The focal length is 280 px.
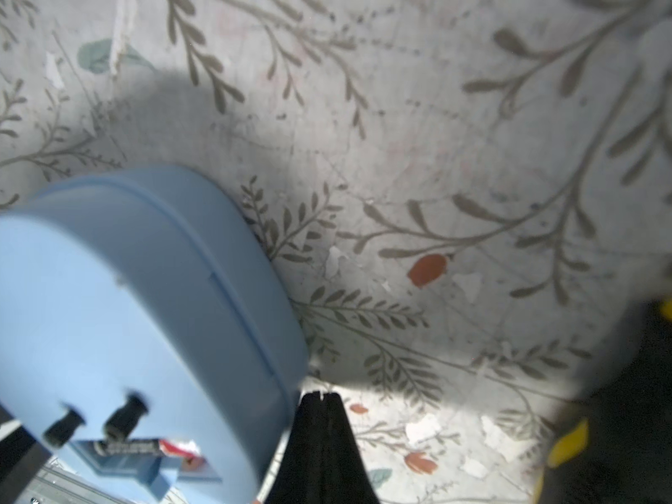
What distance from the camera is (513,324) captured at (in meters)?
0.080

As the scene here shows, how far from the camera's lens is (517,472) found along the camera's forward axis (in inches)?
4.08

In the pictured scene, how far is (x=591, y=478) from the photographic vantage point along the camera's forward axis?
0.072 m

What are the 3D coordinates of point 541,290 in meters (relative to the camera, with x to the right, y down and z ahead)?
(0.052, 0.009, 0.074)

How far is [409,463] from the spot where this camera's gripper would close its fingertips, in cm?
4.8

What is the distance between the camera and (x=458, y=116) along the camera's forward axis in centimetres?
6.2

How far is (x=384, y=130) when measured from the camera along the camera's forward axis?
0.066 meters

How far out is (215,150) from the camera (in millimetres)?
77

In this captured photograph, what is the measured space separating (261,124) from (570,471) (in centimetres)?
11.6

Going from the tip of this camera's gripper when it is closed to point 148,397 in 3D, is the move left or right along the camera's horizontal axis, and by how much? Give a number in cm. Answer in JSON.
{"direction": "left", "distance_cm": 4.1}

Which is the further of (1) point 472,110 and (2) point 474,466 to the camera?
(2) point 474,466

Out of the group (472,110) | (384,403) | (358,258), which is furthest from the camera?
(384,403)

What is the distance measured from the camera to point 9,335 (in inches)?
2.61

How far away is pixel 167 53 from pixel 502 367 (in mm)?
122

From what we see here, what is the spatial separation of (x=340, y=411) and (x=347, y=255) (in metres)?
0.042

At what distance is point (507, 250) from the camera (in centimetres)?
7.2

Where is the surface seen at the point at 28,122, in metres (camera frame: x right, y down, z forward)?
(-0.100, -0.039, 0.087)

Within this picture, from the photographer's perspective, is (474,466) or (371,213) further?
(474,466)

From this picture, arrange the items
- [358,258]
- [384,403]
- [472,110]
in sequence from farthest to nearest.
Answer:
[384,403]
[358,258]
[472,110]

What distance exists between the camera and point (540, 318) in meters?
0.077

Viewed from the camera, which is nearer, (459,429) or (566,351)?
(566,351)

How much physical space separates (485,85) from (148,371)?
92 mm

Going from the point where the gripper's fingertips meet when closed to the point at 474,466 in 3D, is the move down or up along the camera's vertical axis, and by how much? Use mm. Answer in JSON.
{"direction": "down", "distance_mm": 25}

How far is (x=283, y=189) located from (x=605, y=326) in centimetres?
8.9

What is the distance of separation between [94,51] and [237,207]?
53 millimetres

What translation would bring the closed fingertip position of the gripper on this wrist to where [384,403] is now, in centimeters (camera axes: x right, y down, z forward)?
(2.1, 0.2, 0.8)

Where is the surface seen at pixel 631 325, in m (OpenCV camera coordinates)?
(0.072, 0.017, 0.073)
